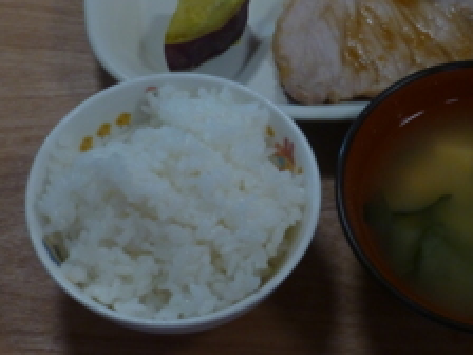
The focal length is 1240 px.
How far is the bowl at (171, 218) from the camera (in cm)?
50.4
